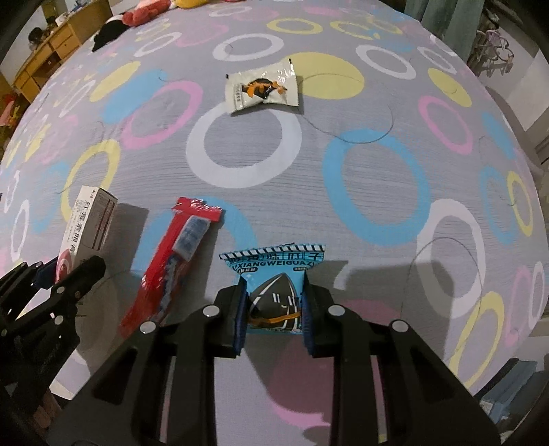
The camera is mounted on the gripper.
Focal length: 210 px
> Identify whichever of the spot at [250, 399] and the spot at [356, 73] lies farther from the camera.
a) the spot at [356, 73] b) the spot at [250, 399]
a
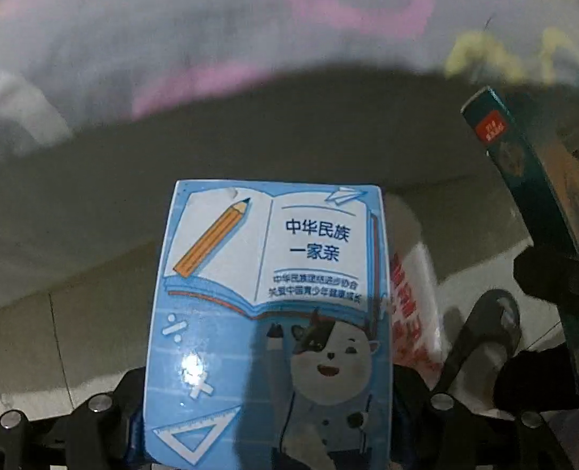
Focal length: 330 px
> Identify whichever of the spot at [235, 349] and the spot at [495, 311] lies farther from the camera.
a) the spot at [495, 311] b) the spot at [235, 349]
a
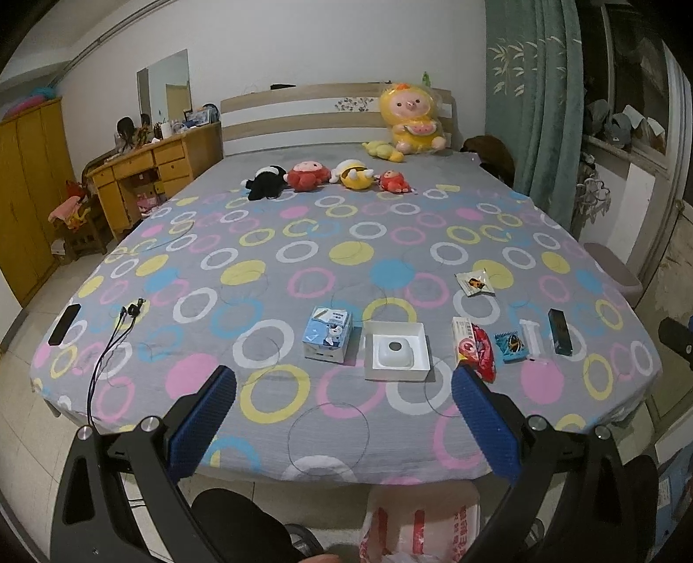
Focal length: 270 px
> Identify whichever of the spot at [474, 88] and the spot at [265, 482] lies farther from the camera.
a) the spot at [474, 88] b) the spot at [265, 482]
a
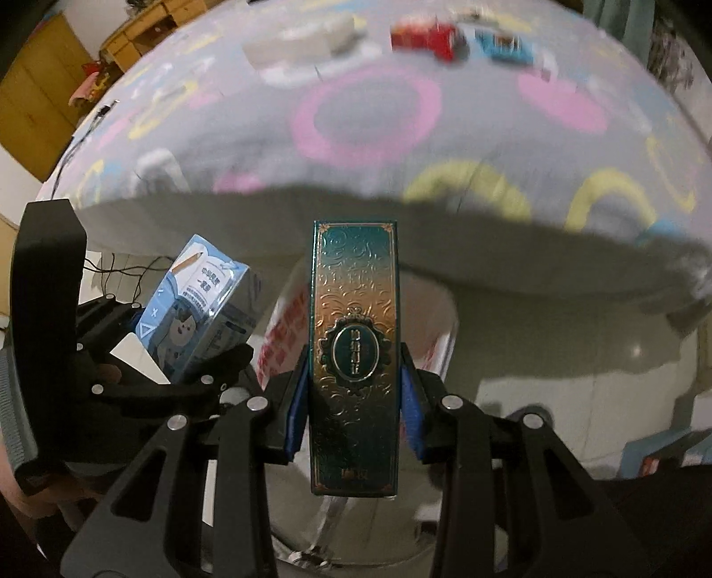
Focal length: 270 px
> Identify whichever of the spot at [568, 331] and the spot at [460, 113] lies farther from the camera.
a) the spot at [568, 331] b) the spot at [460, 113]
a
